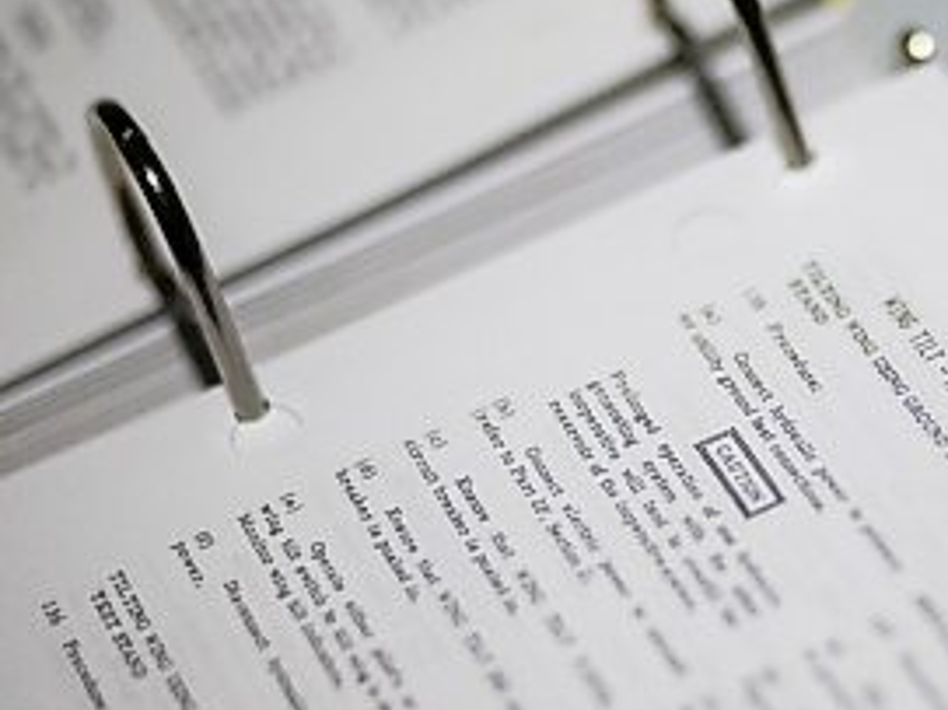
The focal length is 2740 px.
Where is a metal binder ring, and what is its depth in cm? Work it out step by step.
Pixel: (173, 250)
Edge pixels: (99, 103), (260, 417)
Size in pixels = √((260 − 99)² + (417 − 103)²) = 353 px
Real size ≈ 3.2 cm
Depth = focal length × real size ÷ size in pixels = 2740 × 3.2 ÷ 353 = 24.8 cm
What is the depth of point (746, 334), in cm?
24.5
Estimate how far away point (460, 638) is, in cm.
22.9
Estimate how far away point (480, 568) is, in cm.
23.3
